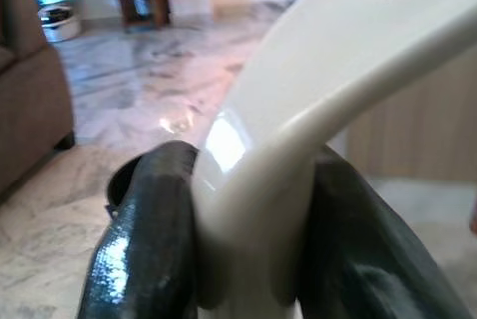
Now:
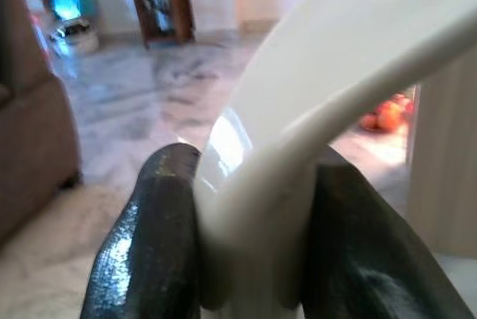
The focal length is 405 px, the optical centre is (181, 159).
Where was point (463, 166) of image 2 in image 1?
[389, 101]
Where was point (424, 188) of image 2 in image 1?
[362, 122]
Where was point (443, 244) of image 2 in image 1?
[379, 169]
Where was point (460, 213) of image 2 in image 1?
[389, 141]
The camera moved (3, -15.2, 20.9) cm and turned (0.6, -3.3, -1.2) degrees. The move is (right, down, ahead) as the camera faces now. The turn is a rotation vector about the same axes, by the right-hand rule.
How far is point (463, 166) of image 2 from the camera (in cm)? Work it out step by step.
Same point in image 1: (389, 101)
Lens distortion: small
Corrected for the turn = (389, 101) rotated by (-0.6, 3.3, 1.2) degrees = (420, 108)
Shift in y = 108 − 166 = -58 px
Pixels from centre = 108 − 159 = -51 px
Depth = (focal length × move down − pixels from centre × move ahead) / shift = (405 × (-15.2) − (-51) × 20.9) / (-58) = (-6156 − (-1065.9)) / (-58) = -5090.1 / (-58) = 87.8 cm
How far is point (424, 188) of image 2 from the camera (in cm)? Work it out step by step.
Same point in image 1: (362, 122)
Lens distortion: small
Corrected for the turn = (362, 122) rotated by (-0.6, 3.3, 1.2) degrees = (391, 129)
Shift in y = 129 − 188 = -59 px
Pixels from centre = 129 − 159 = -30 px
Depth = (focal length × move down − pixels from centre × move ahead) / shift = (405 × (-15.2) − (-30) × 20.9) / (-59) = (-6156 − (-627)) / (-59) = -5529 / (-59) = 93.7 cm
